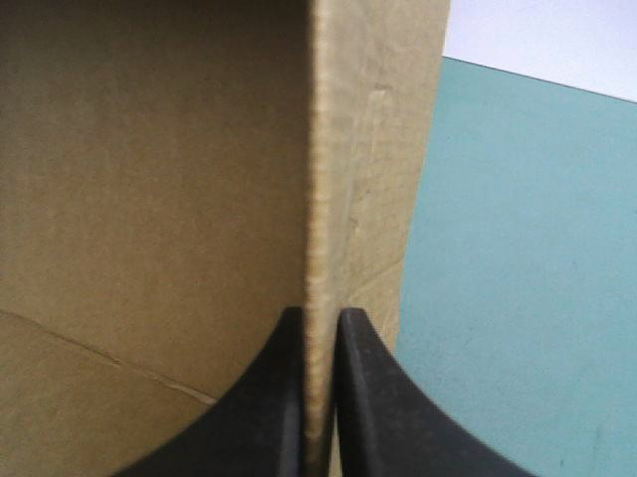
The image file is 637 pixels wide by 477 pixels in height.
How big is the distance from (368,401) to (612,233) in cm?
47.0

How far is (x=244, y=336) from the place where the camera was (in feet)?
0.691

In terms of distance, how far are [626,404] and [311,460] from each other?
0.403 meters

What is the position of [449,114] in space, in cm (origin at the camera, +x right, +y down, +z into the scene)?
(14.5, -11.1, 54.2)

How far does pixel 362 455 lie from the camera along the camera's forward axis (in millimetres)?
66

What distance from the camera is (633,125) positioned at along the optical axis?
0.519 meters

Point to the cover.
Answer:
(149,199)

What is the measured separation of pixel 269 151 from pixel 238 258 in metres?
0.048

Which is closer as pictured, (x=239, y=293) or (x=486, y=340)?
(x=239, y=293)

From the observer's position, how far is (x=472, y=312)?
43.9 cm

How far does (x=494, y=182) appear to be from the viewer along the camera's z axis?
499 millimetres

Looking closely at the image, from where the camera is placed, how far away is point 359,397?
0.264 feet

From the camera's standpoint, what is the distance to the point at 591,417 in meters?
0.393

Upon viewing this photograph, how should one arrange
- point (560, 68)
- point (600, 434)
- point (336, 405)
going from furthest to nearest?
point (560, 68)
point (600, 434)
point (336, 405)

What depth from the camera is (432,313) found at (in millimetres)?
440

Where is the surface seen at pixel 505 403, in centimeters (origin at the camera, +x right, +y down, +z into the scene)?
(15.2, 15.3, 40.2)

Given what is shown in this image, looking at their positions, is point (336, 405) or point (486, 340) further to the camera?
point (486, 340)
